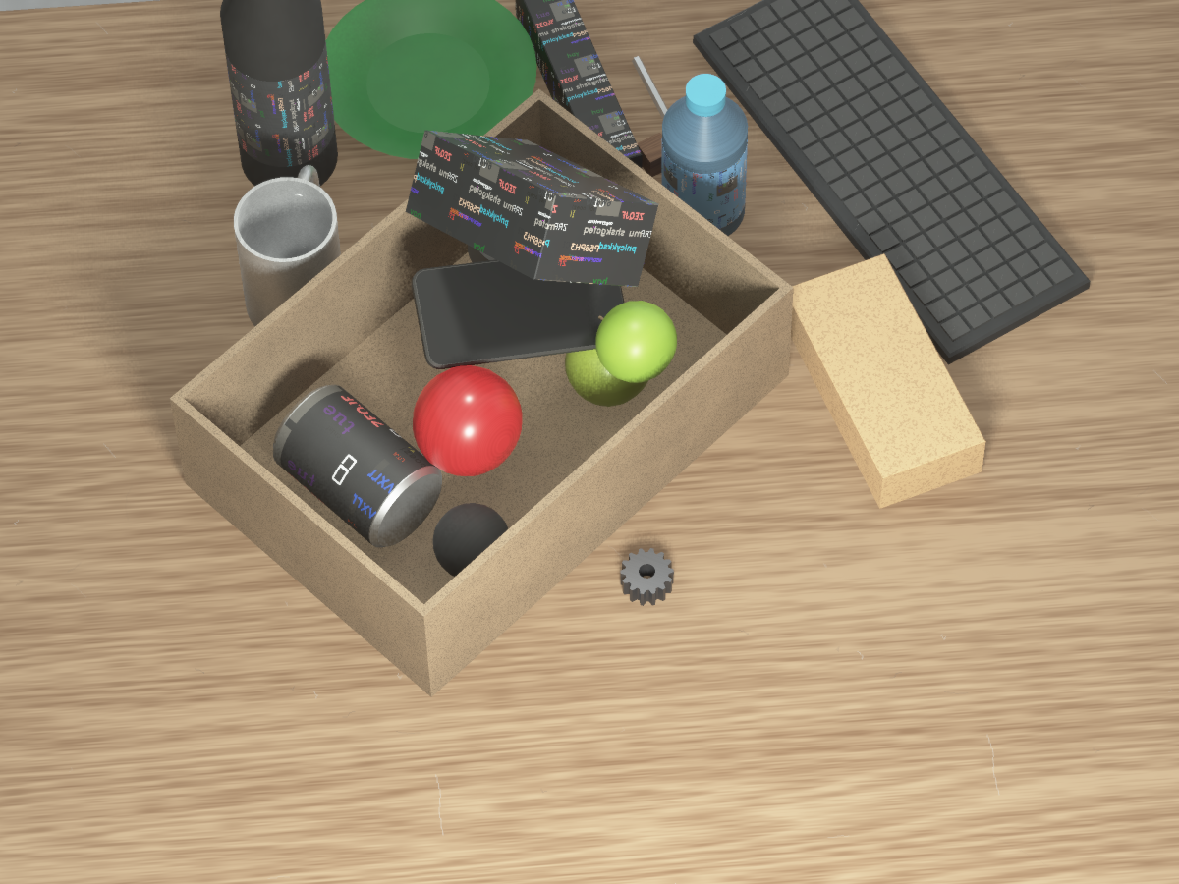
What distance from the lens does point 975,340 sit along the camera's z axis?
315.0cm

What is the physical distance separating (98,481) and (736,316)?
1.615ft

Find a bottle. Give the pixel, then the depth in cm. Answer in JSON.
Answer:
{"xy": [706, 152], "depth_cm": 312.1}

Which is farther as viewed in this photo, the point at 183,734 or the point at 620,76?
the point at 620,76

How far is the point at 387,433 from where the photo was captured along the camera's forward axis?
120.01 inches

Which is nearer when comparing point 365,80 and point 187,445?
point 187,445

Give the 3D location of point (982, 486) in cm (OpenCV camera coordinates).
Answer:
(29.2, 3.3, 309.9)

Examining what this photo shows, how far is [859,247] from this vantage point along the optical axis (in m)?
3.201

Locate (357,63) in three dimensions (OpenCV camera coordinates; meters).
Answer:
(-0.184, -0.299, 3.298)

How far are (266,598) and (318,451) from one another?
116 mm

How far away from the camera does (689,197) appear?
316.8 cm

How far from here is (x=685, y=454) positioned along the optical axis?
121.73 inches

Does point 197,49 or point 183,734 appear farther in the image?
point 197,49

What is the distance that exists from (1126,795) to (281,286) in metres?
0.726

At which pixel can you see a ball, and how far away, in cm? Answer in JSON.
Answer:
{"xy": [466, 535], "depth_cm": 301.5}

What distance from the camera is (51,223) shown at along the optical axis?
3232 mm

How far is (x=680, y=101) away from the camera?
10.280ft

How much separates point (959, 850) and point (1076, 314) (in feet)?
1.519

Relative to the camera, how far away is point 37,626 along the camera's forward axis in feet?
9.994
